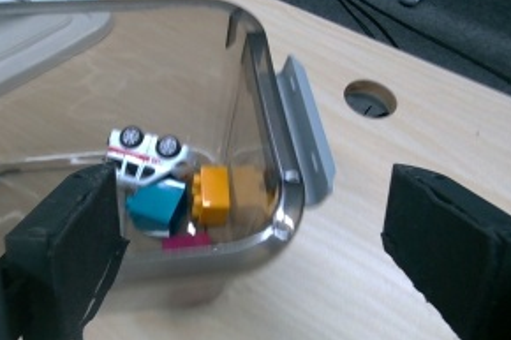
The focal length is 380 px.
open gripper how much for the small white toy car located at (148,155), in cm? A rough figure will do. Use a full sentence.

The true width of the small white toy car located at (148,155) is 4cm.

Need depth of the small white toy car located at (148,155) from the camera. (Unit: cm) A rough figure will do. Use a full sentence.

Measured from the camera, the small white toy car located at (148,155) is 26cm away.

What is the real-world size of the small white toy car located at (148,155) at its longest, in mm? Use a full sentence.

End to end, the small white toy car located at (148,155) spans about 53mm.

